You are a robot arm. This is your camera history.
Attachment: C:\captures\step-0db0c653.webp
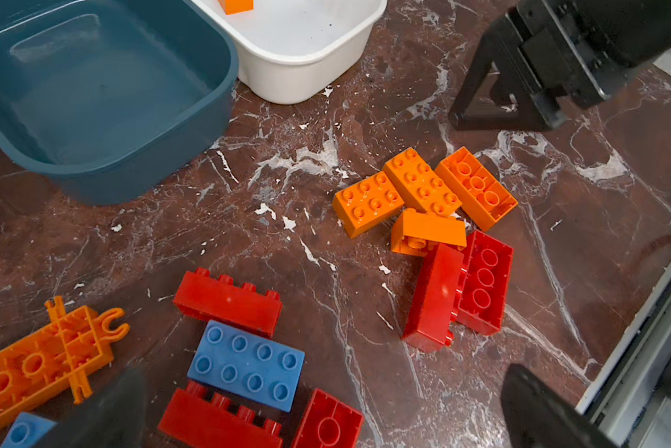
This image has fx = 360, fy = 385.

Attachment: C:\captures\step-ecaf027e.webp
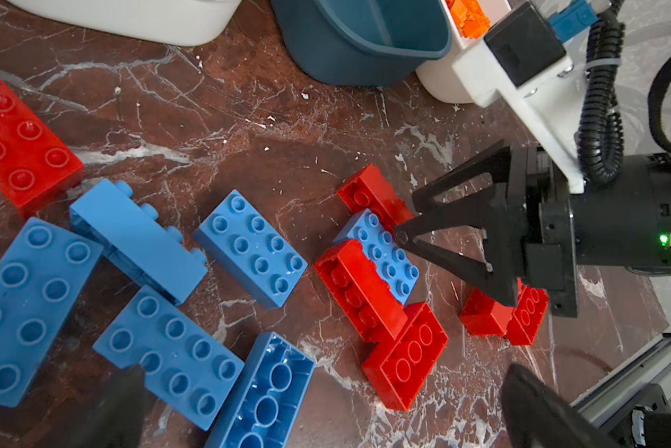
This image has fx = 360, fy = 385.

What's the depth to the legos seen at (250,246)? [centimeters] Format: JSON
{"answer_cm": 20.2}
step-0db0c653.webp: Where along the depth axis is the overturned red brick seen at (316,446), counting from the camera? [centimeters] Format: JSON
{"answer_cm": 20.1}
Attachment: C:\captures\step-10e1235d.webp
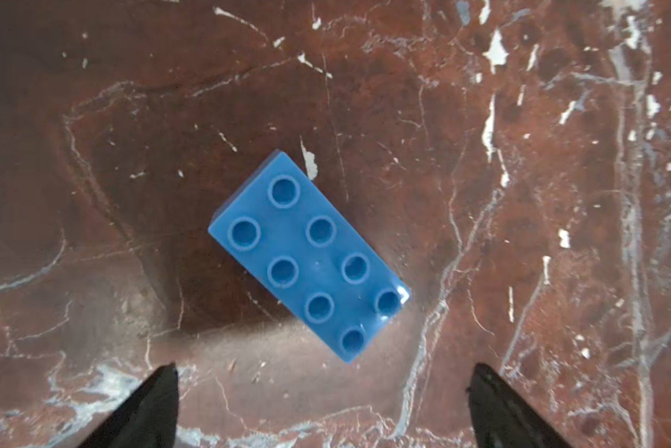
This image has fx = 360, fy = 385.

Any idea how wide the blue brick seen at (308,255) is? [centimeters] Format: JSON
{"answer_cm": 3.1}
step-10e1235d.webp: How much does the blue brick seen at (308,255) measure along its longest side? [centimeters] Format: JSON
{"answer_cm": 6.4}
